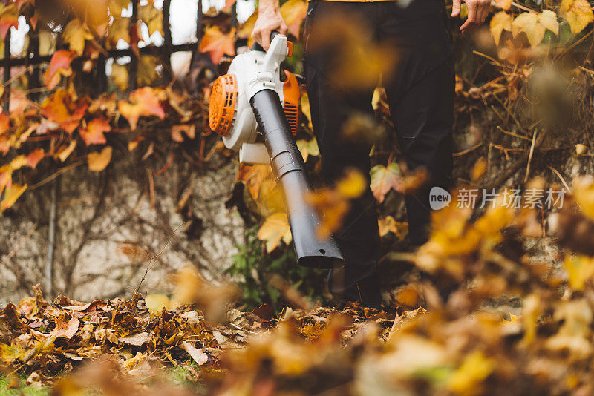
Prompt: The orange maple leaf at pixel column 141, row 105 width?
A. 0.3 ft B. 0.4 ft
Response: B. 0.4 ft

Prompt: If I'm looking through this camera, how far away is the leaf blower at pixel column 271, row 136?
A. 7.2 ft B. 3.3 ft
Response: A. 7.2 ft

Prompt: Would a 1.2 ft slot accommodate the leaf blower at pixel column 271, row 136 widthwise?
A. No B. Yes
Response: B. Yes

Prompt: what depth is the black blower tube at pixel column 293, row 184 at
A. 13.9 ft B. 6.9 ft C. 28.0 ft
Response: B. 6.9 ft

